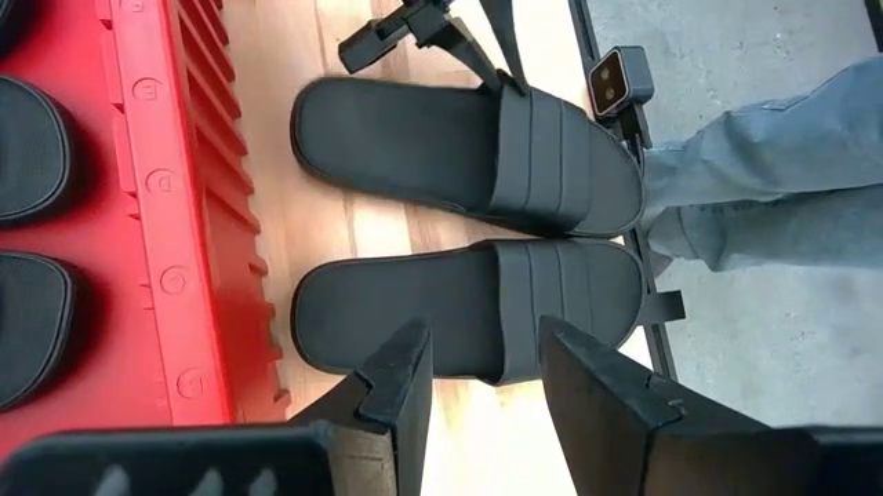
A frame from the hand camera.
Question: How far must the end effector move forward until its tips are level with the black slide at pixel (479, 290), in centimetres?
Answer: Approximately 20.1cm.

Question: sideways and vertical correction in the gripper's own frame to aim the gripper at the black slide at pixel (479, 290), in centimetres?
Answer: Right by 1.4cm, down by 8.1cm.

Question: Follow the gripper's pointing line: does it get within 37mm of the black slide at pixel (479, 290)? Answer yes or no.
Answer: No.

